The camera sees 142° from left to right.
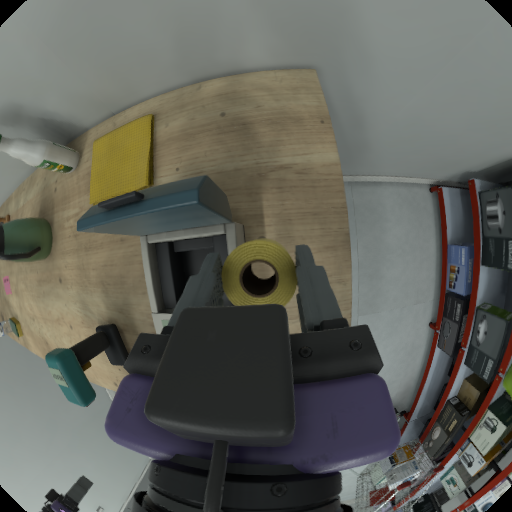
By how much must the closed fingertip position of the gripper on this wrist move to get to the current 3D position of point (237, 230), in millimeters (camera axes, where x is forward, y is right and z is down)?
(79, -24, -36)

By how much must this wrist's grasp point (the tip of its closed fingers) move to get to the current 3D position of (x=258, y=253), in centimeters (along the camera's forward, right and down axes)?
(-1.1, 0.0, -0.8)

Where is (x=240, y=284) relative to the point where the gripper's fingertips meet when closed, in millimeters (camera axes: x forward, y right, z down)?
(-7, -14, 15)

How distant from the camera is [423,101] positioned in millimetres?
282

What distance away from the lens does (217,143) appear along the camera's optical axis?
28.7cm

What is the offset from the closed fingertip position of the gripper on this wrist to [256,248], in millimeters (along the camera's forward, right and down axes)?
(-11, -2, -12)

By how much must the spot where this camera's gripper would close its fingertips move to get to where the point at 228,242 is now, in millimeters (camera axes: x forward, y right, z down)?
(71, -33, -21)

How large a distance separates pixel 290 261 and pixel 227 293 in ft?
0.17

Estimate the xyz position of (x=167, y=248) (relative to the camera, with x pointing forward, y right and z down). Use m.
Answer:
(0.255, -0.116, -0.010)

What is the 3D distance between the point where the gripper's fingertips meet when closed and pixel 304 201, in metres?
0.17

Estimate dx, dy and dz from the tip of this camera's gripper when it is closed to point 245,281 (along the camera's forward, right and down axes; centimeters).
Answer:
(0.4, -1.0, 1.4)

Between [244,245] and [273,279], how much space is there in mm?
50

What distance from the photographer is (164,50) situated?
0.591 ft

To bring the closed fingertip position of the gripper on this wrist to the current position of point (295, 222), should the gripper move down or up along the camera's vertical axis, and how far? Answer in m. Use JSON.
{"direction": "up", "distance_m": 0.054}

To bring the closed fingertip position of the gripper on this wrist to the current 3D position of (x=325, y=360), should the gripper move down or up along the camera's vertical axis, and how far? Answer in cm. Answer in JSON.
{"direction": "down", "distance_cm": 2.8}

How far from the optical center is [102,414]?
119.3 centimetres

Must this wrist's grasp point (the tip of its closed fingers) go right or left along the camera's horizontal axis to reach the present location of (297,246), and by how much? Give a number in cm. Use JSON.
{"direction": "right", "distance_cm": 2.7}

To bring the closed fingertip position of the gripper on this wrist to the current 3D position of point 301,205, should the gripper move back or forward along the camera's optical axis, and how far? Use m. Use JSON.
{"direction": "forward", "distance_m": 0.127}

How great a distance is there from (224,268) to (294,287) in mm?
53

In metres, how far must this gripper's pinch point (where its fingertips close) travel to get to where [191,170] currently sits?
0.22
